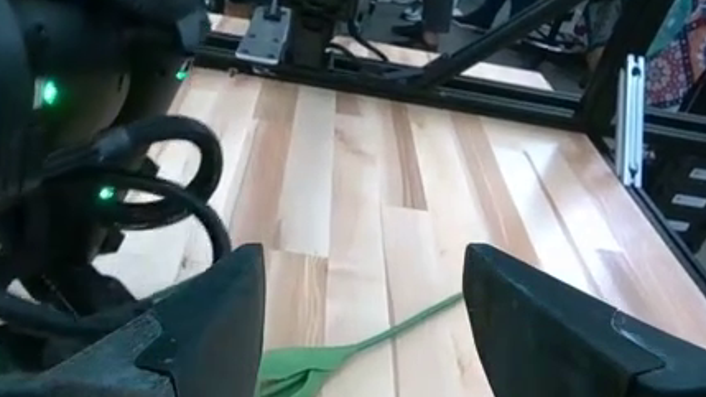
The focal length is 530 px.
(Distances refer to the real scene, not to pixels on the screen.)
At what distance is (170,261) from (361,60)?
1.338ft

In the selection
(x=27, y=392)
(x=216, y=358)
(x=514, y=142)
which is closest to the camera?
(x=27, y=392)

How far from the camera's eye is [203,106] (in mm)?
550

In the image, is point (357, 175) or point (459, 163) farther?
point (459, 163)

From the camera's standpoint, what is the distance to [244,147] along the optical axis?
505 millimetres

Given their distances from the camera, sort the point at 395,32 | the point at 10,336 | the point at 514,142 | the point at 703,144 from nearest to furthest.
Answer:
the point at 10,336 < the point at 514,142 < the point at 703,144 < the point at 395,32

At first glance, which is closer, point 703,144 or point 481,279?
point 481,279

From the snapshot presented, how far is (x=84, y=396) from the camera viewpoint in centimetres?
4.0

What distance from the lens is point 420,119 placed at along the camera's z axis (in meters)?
0.628

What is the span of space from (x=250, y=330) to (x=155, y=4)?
12.2cm

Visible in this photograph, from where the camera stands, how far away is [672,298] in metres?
0.458

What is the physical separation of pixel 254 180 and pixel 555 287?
0.397 metres

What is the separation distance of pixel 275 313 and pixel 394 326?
0.080m

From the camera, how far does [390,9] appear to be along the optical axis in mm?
3365

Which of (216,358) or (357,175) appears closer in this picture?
(216,358)

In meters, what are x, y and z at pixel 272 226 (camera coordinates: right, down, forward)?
(-0.065, 0.022, 0.421)

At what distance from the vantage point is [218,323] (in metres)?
0.073

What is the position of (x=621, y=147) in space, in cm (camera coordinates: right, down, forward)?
(30.3, -5.8, 62.2)

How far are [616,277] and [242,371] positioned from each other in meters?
0.448

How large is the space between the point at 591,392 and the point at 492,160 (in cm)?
53.5

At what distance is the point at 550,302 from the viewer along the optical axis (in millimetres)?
80

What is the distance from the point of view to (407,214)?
0.472 meters

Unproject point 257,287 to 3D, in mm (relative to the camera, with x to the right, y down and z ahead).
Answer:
(-17, 16, 95)
